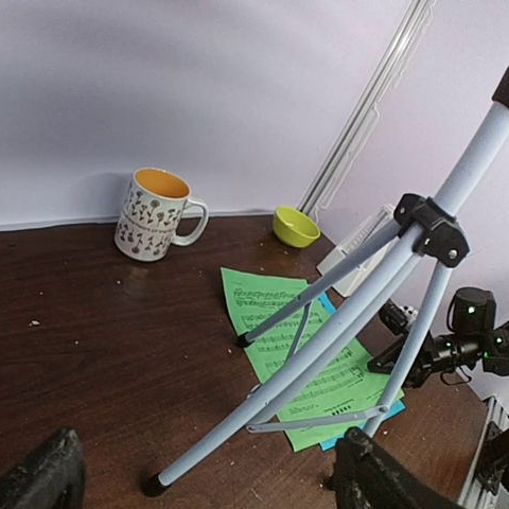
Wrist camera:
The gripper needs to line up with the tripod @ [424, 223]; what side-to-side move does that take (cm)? right: 13.0
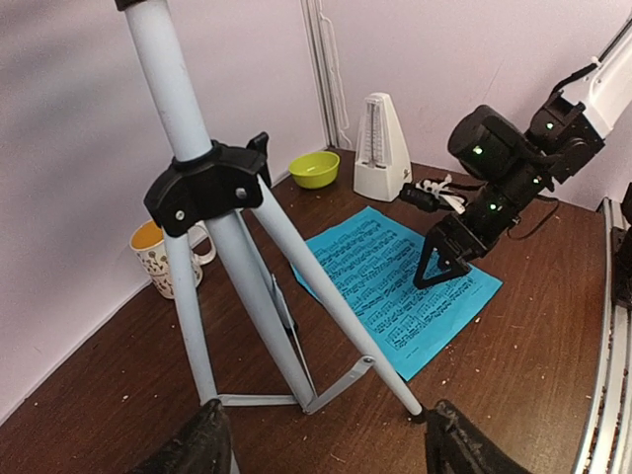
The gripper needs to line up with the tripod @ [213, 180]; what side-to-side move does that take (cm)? left: 5.3
